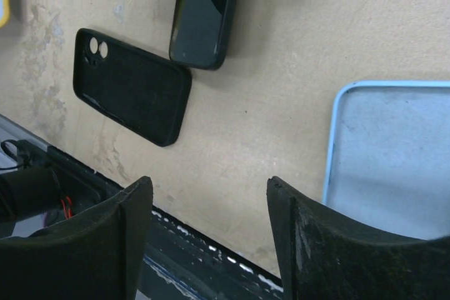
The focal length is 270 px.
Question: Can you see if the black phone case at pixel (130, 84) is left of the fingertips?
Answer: Yes

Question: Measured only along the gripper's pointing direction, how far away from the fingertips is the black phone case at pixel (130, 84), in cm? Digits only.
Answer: 13.6

